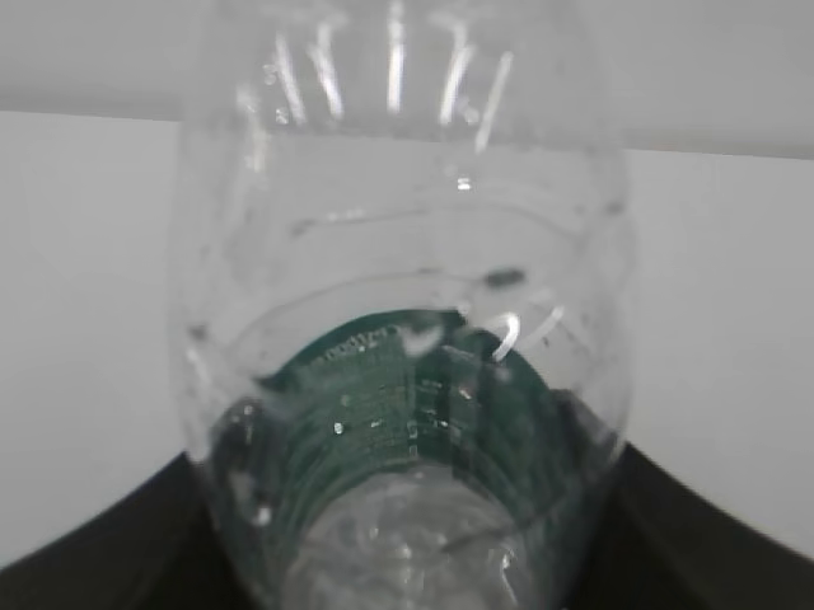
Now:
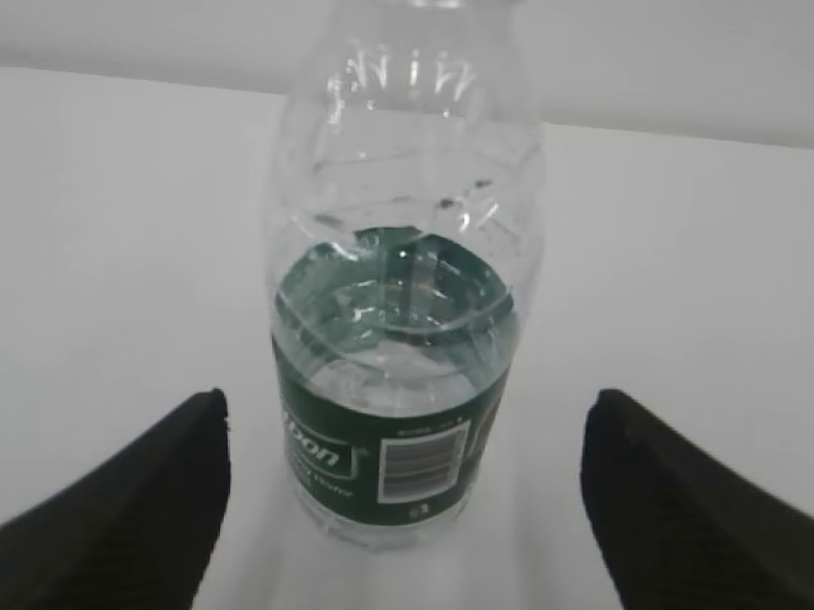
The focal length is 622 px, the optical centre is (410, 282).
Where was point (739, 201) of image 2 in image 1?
[783, 226]
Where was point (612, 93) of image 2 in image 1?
[621, 104]
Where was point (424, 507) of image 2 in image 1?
out of view
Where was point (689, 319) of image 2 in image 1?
[751, 388]
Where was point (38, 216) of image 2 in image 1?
out of view
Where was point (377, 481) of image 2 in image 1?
out of view
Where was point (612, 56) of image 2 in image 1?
[620, 61]
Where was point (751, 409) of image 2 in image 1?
out of view
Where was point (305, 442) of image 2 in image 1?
out of view
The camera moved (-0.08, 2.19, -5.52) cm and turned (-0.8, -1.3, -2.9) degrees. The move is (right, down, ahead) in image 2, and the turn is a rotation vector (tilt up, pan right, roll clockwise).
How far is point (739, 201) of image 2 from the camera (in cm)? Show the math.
Same point in image 1: (783, 226)
Lens distortion: small
With the camera's turn undone = (783, 226) rotated by (0.8, 1.3, 2.9) degrees = (806, 236)
Parallax in x = 806 − 739 = 67 px
Pixels from centre = 806 − 410 = 396 px
Depth = (focal length × move right − pixels from centre × move ahead) / parallax = (622 × (-0.08) − 396 × (-5.52)) / 67 = (-49.76 − (-2185.92)) / 67 = 2136.16 / 67 = 31.9 cm
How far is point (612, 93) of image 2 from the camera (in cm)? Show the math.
Same point in image 1: (621, 104)
Lens distortion: small
With the camera's turn undone = (621, 104) rotated by (0.8, 1.3, 2.9) degrees = (647, 104)
Parallax in x = 647 − 612 = 35 px
Pixels from centre = 647 − 410 = 237 px
Depth = (focal length × move right − pixels from centre × move ahead) / parallax = (622 × (-0.08) − 237 × (-5.52)) / 35 = (-49.76 − (-1308.24)) / 35 = 1258.48 / 35 = 36.0 cm
